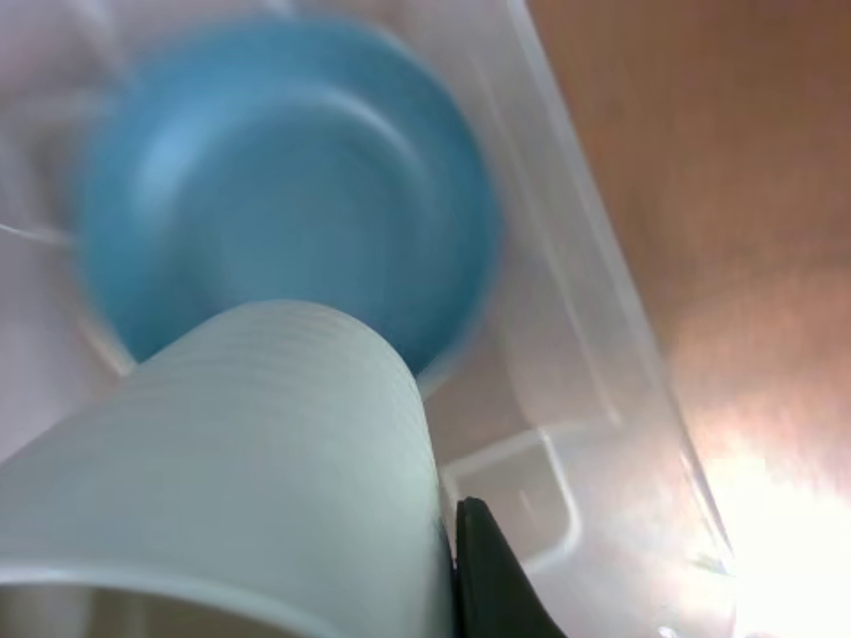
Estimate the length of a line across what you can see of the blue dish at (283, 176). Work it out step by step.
Actual span ~ 21.0 cm
Edge pixels: (81, 182), (497, 203)
Apparent span = sqrt((497 - 81)**2 + (203 - 182)**2) = 417 px
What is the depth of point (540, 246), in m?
0.40
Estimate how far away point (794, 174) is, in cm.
44.6
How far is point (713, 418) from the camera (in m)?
0.40
